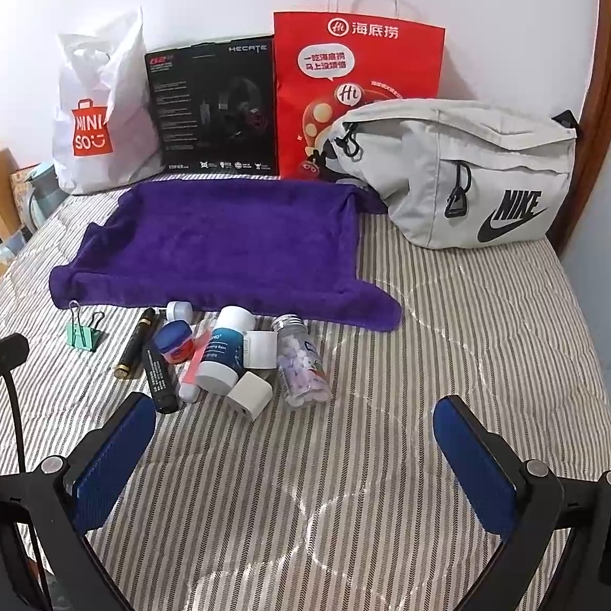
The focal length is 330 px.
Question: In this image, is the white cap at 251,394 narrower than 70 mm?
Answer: yes

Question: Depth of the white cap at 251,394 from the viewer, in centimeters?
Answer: 25.0 cm

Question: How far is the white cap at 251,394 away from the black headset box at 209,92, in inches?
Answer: 17.2 in

